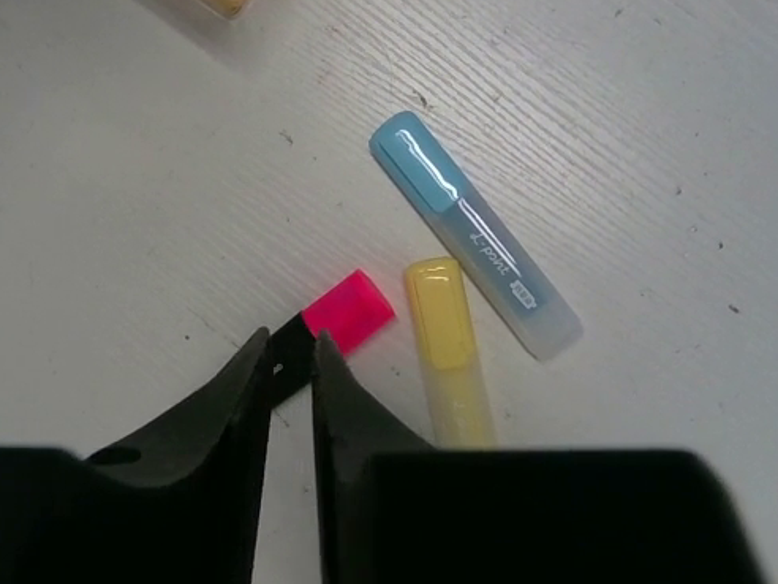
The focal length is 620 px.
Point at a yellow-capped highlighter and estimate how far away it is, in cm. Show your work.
Position in the image: (441, 323)
Opposite edges: (421, 361), (476, 349)
Apparent size = sqrt((476 - 421)**2 + (361 - 349)**2) = 56 px
Actual size ~ 2.3 cm
Distance = focal length * actual size / apparent size = 620 * 2.3 / 56 = 25.5 cm
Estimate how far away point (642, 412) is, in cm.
25.2
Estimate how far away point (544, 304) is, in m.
0.248
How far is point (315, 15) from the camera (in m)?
0.274
